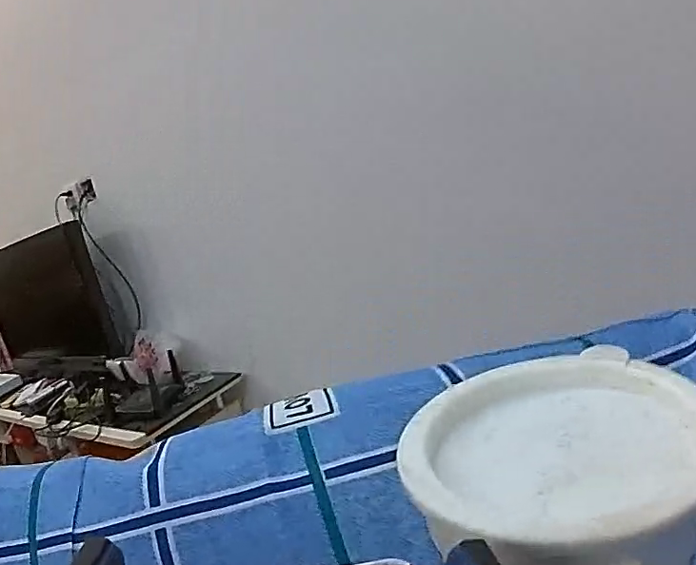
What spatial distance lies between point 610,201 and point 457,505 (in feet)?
3.168

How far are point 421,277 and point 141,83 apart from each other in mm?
913

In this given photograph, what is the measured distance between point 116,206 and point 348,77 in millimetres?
867

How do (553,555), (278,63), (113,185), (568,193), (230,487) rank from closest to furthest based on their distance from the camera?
1. (553,555)
2. (230,487)
3. (568,193)
4. (278,63)
5. (113,185)

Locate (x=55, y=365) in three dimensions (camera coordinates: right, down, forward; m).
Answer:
(-1.040, 0.270, 1.892)

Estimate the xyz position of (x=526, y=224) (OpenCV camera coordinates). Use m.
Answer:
(0.335, -0.116, 1.070)

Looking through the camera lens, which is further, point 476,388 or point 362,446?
point 362,446

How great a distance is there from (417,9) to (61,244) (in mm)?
1233

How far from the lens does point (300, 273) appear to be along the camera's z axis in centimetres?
138.4

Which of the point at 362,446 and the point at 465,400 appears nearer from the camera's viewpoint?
the point at 465,400

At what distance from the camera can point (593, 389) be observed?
0.595 ft

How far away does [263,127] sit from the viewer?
4.302ft

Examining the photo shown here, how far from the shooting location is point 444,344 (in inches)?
48.57

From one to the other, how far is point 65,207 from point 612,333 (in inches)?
71.49

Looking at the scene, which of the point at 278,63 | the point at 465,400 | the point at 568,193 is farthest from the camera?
the point at 278,63

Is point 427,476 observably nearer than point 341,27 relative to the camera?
Yes

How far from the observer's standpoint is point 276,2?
46.88 inches

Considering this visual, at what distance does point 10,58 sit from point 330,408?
207.0cm

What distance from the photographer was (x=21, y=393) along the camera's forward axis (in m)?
1.853

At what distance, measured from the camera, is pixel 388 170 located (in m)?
1.189

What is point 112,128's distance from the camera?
1575 millimetres

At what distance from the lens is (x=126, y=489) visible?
26.2 cm

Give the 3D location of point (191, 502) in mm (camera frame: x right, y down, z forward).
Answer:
(-72, 101, 251)
